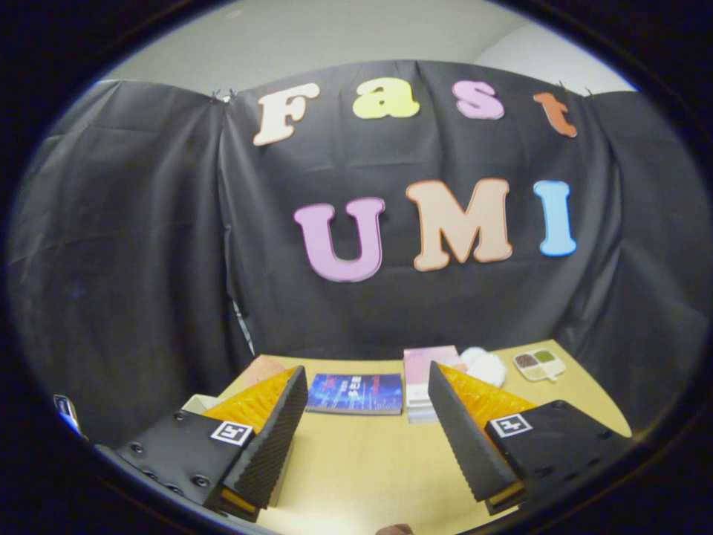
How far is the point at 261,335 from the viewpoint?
966 millimetres

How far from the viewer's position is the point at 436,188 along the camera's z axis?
0.760m

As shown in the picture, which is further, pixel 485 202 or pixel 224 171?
pixel 224 171

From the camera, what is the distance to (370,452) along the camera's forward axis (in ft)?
1.239

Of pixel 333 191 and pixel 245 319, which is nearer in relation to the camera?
pixel 333 191

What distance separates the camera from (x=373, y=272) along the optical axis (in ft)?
2.818

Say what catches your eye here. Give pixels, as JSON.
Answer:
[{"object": "black cloth wall", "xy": [132, 245]}, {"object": "wooden table", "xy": [363, 461]}]

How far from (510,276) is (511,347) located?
333 millimetres

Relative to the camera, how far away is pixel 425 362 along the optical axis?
1.963ft

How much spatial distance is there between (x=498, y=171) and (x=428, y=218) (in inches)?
13.56

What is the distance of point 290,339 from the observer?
0.964 meters

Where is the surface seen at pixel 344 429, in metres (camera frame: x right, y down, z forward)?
(-0.034, 0.446, 0.464)

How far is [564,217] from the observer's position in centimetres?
66.0

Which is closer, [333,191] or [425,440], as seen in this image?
[425,440]

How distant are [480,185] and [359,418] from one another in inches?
35.63

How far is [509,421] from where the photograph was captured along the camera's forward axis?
57 mm

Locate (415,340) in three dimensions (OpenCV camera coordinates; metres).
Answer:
(0.224, 0.320, 0.872)

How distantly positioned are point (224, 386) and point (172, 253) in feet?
2.109
